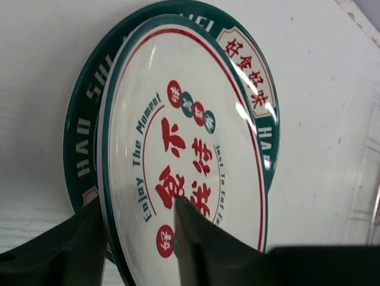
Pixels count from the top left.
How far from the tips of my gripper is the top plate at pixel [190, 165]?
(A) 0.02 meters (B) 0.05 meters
B
